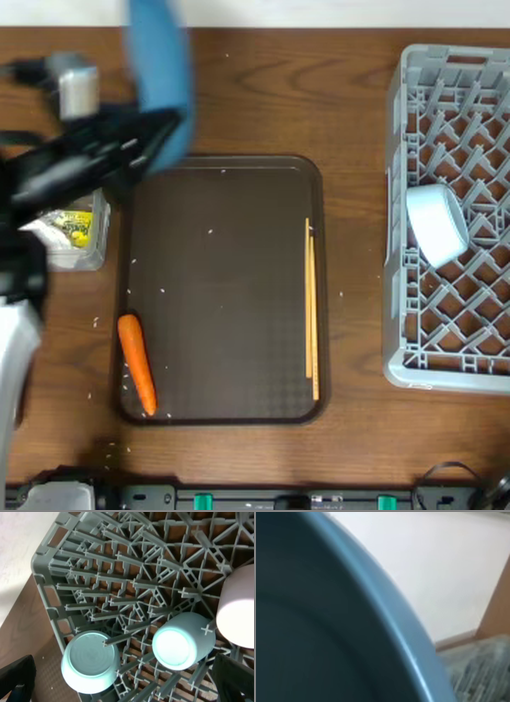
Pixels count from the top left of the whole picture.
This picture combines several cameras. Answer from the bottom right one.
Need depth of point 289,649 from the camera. 138 millimeters
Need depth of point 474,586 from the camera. 968 millimeters
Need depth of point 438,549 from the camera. 777 millimeters
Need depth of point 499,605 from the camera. 1047 millimeters
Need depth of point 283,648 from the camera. 139 millimeters
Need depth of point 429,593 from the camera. 825 millimeters
